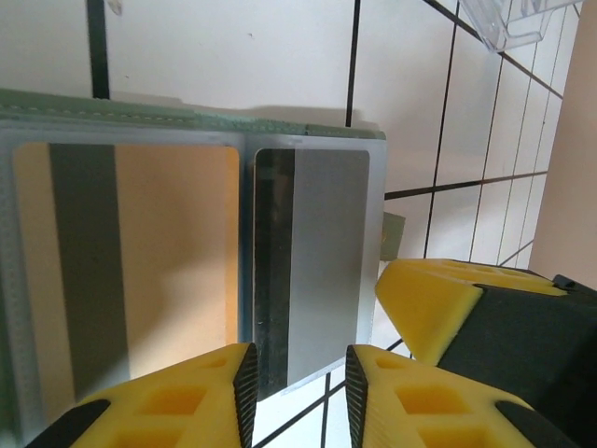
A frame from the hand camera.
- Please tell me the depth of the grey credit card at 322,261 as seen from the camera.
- 13.6 cm
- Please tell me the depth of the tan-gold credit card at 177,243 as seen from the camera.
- 9.7 cm
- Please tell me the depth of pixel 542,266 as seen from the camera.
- 58.7 cm
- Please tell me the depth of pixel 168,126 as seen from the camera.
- 9.3 cm
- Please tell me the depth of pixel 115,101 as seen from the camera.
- 8.8 cm
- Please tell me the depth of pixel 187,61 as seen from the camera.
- 9.9 cm
